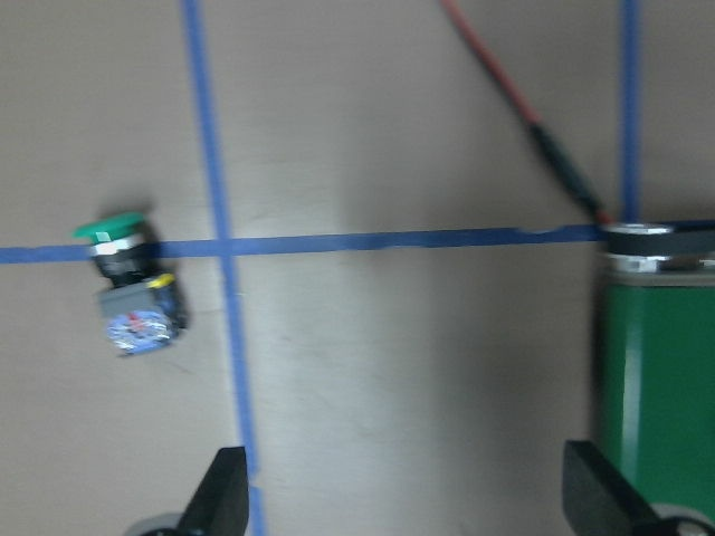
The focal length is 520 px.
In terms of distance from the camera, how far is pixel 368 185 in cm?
30.3

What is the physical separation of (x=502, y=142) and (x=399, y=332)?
0.127 m

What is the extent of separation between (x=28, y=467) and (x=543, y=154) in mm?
385

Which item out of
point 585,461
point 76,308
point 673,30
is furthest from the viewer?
point 76,308

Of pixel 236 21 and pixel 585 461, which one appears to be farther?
pixel 236 21

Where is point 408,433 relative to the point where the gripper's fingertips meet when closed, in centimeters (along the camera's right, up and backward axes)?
(1.8, -4.7, -17.1)

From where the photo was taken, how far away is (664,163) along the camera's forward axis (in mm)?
295

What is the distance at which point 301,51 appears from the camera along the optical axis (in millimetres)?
291

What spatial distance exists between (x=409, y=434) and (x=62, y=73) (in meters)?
0.301

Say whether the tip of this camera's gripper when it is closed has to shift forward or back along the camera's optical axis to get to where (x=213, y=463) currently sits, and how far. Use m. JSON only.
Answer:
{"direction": "back", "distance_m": 0.025}

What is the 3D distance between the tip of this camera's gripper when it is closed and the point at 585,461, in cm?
5.4

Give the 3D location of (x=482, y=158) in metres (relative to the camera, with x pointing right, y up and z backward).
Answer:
(0.070, 0.065, -0.298)

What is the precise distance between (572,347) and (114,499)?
315 millimetres

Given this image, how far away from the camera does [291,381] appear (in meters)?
0.328

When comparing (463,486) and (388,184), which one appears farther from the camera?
(463,486)

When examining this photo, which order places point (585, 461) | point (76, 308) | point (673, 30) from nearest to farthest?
point (585, 461), point (673, 30), point (76, 308)

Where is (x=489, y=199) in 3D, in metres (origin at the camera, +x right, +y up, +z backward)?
(0.075, 0.041, -0.302)

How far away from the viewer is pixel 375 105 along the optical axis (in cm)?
29.5

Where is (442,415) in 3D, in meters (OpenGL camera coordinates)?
(0.052, -0.093, -0.328)

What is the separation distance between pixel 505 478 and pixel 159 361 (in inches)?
9.23

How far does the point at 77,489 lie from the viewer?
34.7 cm

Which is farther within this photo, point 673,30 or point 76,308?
point 76,308

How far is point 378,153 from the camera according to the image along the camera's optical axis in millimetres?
300

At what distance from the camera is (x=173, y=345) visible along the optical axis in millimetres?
326

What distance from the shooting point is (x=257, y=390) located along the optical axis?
32.9 centimetres

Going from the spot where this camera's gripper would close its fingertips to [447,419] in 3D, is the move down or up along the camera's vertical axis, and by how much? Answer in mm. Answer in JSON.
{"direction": "down", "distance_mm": 37}

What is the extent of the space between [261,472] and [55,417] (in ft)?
0.458
